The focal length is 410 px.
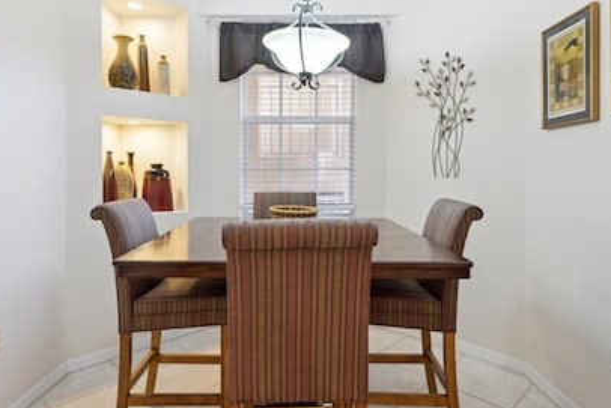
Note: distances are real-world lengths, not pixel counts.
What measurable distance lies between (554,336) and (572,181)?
2.55 feet

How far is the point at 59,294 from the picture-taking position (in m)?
2.27

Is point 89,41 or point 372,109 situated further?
point 372,109

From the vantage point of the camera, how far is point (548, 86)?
2080mm

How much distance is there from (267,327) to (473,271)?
1823 millimetres

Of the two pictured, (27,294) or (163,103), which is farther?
(163,103)

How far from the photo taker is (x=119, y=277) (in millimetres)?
1542

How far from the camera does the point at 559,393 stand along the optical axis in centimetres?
208

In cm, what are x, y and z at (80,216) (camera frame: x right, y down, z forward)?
(-130, 6, 235)

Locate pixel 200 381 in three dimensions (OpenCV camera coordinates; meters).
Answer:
(-0.56, 0.94, 2.24)

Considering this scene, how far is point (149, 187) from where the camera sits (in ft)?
9.29

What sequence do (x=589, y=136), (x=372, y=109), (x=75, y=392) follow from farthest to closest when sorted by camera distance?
(x=372, y=109)
(x=75, y=392)
(x=589, y=136)

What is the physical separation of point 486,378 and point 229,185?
205 cm

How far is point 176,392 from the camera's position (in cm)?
215

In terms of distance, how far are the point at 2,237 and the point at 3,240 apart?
2cm

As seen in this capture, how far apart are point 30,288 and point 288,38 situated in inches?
68.9

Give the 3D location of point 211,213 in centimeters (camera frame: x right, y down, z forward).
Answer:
(-70, 6, 302)

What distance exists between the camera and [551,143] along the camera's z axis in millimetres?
2104

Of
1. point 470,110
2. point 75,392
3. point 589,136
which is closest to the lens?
point 589,136

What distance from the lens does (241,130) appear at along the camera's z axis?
10.2ft

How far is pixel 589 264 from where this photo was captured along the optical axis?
73.2 inches

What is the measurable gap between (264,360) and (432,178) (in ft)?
6.43

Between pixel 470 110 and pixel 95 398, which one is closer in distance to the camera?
pixel 95 398
